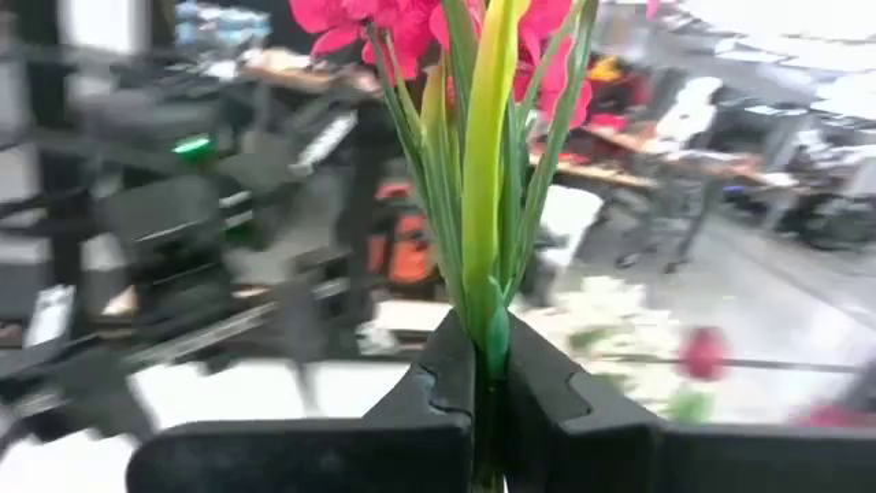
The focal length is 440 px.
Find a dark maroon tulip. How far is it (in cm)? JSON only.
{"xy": [704, 349], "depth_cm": 35.7}
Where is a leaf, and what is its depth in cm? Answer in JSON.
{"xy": [497, 52], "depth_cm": 8.4}
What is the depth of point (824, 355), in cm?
309.8
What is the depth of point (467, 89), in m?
0.091
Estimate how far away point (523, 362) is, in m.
0.077
